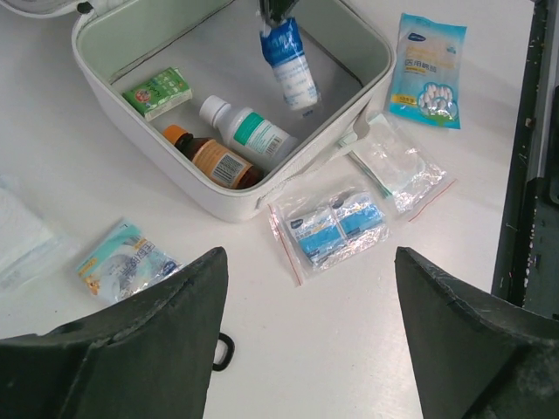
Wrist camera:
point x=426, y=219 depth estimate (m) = 0.42
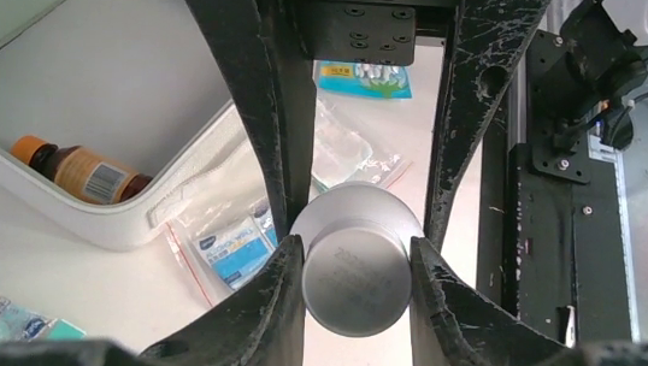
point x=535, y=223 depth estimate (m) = 0.50
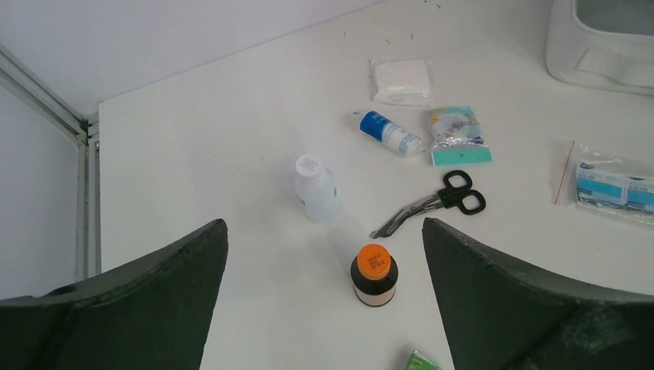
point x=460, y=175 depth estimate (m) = 0.42
